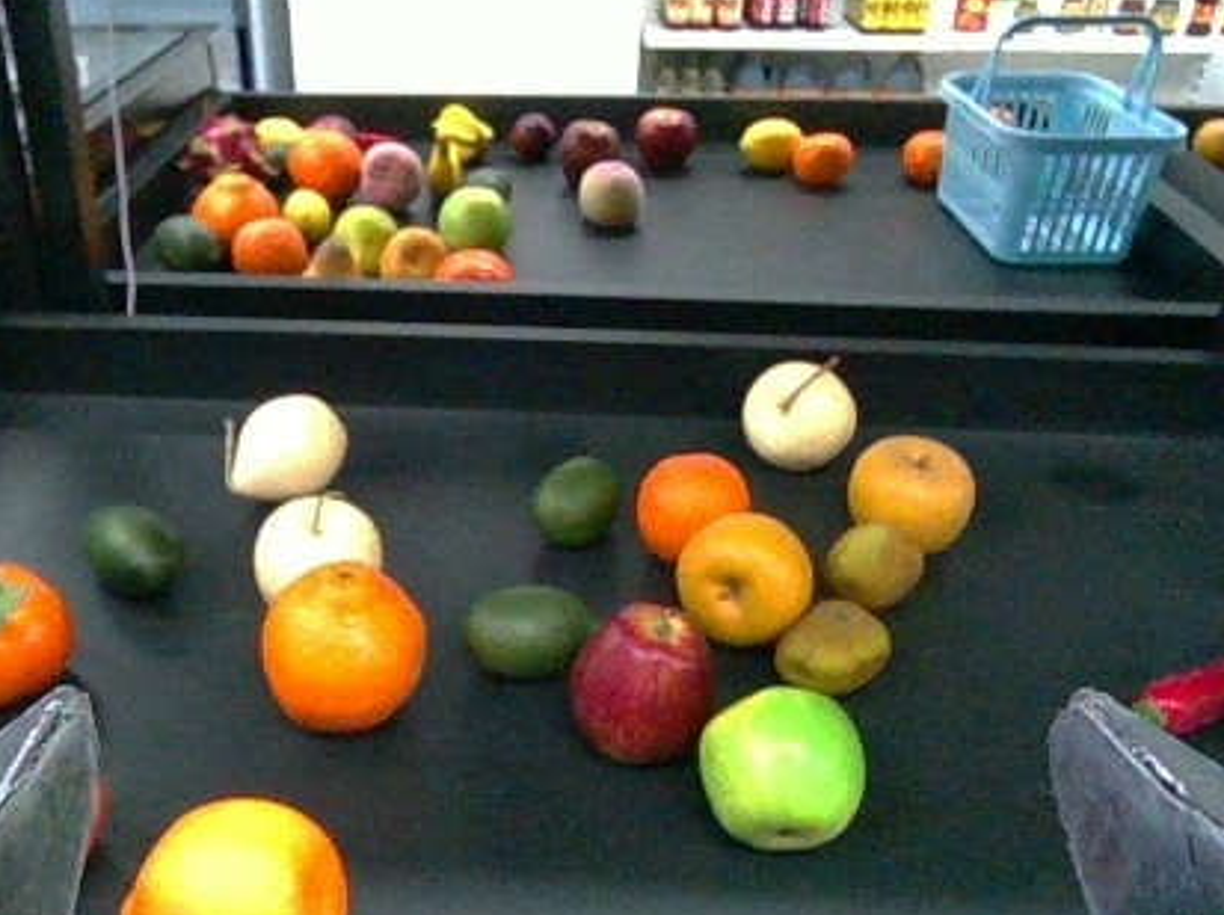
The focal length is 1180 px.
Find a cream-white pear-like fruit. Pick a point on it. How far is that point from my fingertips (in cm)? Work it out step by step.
Where the fingertips would meet: at (557, 737), depth ≈ 10.0 cm
Cream-white pear-like fruit: at (285, 451), depth ≈ 88.6 cm
Ahead = object depth - fingertip depth = 88.6 - 10.0 = 78.6 cm
Right of the fingertips ≈ -14.2 cm
Down from the fingertips ≈ -3.8 cm
Total distance = √(ahead² + right² + down²) = √(78.6² + (-14.2)² + (-3.8)²) = 80.0 cm
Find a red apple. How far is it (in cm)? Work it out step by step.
Pixel: (641, 679)
Opposite edges: (643, 602), (643, 762)
Size in pixels = 762 - 602 = 160 px
True size ≈ 8.9 cm
Distance from the camera = focal length · true size / size in pixels = 1180 · 8.9 / 160 = 65.6 cm
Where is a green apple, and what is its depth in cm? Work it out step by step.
Pixel: (780, 756)
Opposite edges: (700, 768), (863, 768)
Size in pixels = 863 - 700 = 163 px
True size ≈ 8.2 cm
Distance from the camera = focal length · true size / size in pixels = 1180 · 8.2 / 163 = 59.4 cm
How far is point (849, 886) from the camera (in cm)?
60.2
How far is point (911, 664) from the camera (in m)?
0.751
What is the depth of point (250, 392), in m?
1.059
